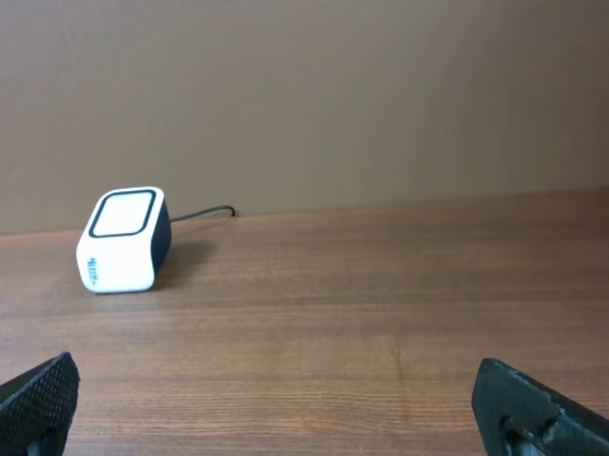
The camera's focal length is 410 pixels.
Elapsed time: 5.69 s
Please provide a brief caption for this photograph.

Small device on a wooden surface

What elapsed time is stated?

The stated elapsed time is 5.69 s.

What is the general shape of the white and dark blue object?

Boxy, with rounded corners

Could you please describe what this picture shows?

A white and dark blue device with a dark cable rests on a brown wood-grain surface in front of a plain wall, with two black gripper fingers visible at the lower corners.

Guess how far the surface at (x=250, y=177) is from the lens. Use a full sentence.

The depth of the surface at (x=250, y=177) is 61.2 centimeters.

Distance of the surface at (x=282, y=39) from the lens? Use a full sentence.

Along the camera's viewing axis, the surface at (x=282, y=39) is 52.8 centimeters out.

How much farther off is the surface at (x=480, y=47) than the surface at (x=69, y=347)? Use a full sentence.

From the camera, the surface at (x=480, y=47) is more distant than the surface at (x=69, y=347) by 15.0 centimeters.

